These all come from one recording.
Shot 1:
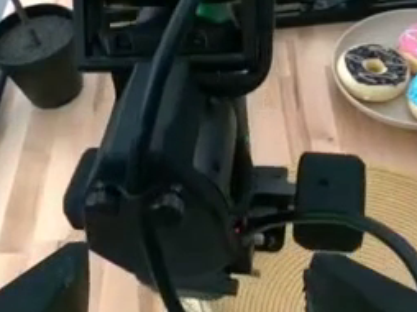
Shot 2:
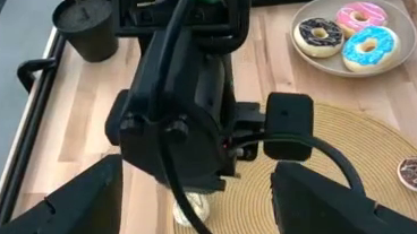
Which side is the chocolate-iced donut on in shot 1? right
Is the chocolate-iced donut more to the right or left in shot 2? right
